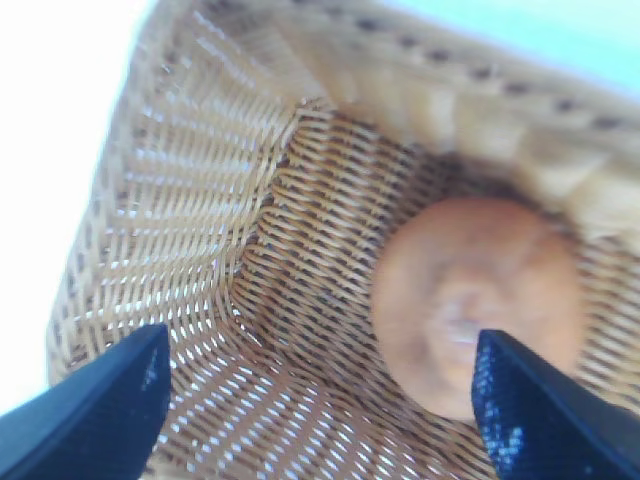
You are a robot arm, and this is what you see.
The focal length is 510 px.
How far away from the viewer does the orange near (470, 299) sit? 0.176 metres
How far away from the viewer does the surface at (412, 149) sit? 0.228 metres
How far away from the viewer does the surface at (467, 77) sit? 0.147 metres
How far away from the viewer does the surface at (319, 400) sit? 0.249 metres
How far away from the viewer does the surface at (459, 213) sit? 0.191 metres
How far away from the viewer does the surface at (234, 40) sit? 0.186 metres
